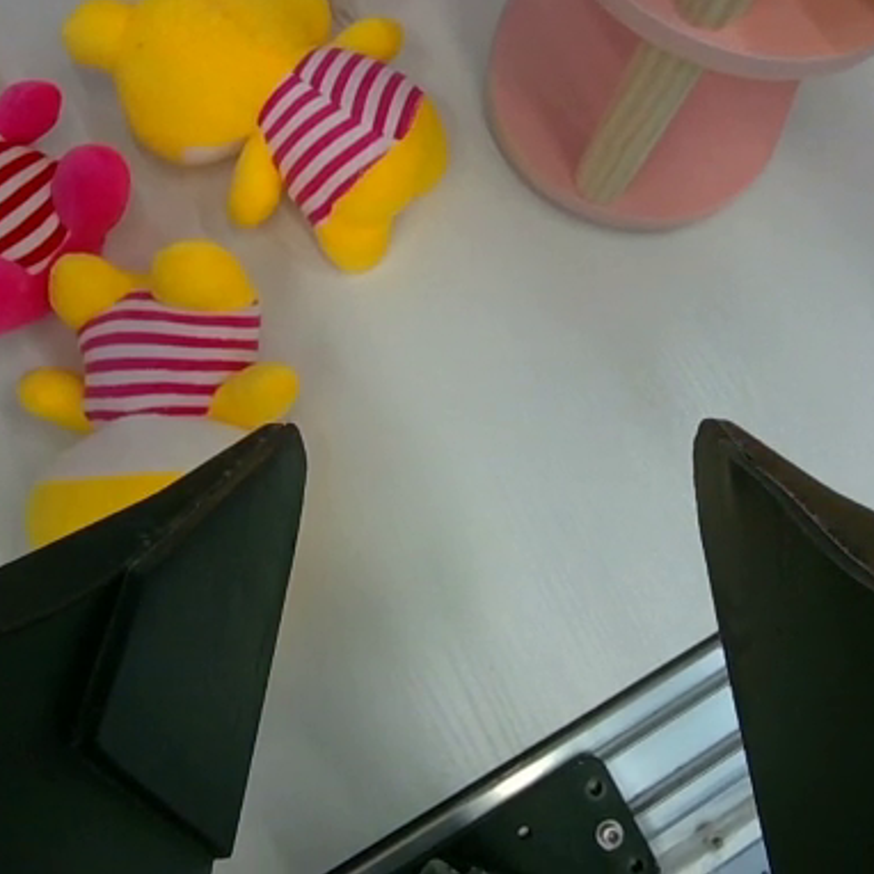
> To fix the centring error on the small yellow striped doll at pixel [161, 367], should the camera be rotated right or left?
left
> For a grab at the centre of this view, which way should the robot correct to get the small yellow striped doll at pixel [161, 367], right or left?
left
